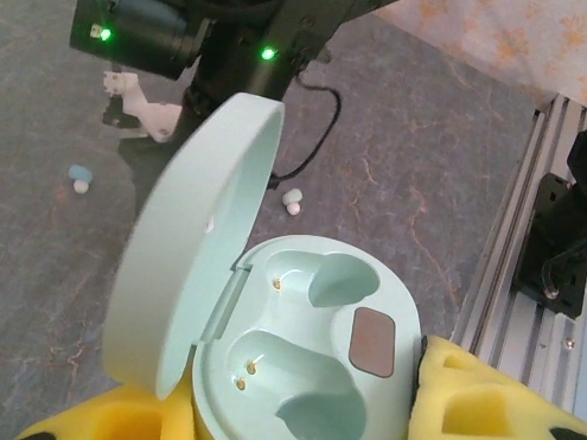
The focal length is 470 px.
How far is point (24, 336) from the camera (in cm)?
33.4
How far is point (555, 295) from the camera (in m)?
0.460
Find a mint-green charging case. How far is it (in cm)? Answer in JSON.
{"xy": [301, 331], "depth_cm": 8.6}
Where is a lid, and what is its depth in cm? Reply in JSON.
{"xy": [196, 222], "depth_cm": 5.7}
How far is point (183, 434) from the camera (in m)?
0.063
